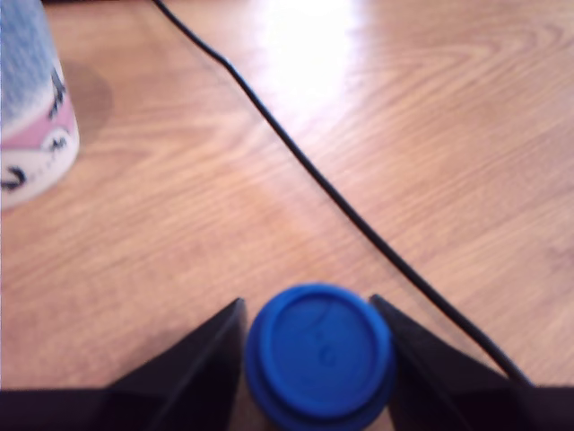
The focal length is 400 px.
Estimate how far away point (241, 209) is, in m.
0.170
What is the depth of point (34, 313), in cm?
13.5
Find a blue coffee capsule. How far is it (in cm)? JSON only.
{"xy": [321, 365], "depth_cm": 9.1}
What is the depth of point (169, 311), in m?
0.139
